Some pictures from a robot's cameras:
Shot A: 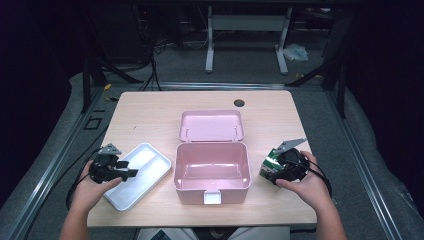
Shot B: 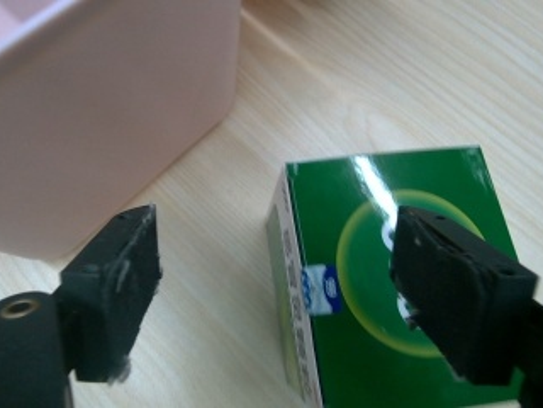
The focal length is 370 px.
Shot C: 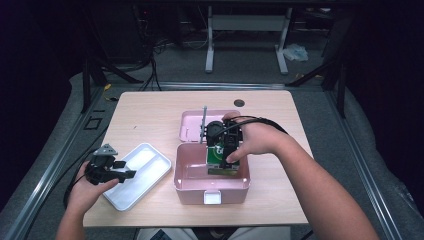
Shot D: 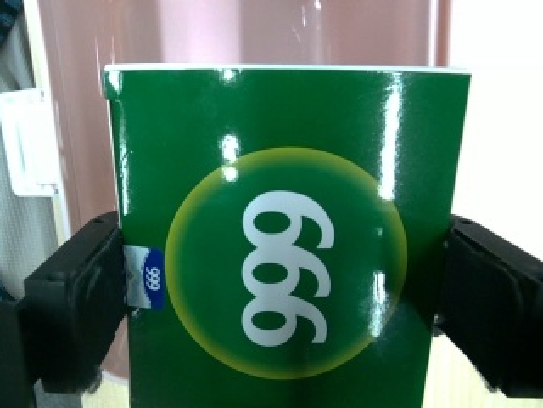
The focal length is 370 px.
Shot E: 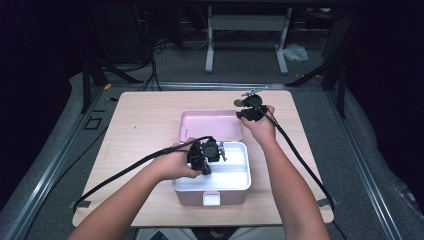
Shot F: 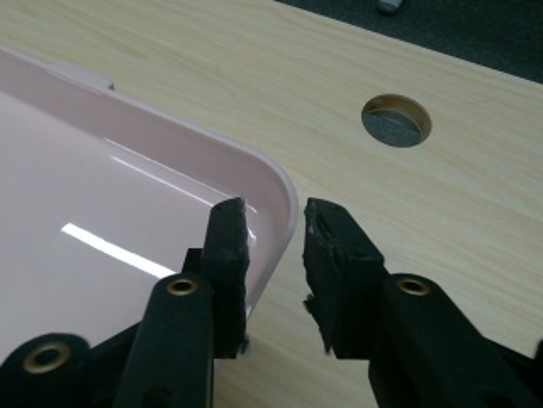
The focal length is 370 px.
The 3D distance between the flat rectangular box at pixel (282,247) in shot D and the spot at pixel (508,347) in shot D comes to 4.5 cm.
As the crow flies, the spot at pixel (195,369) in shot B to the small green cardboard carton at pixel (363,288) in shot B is 10.3 cm.
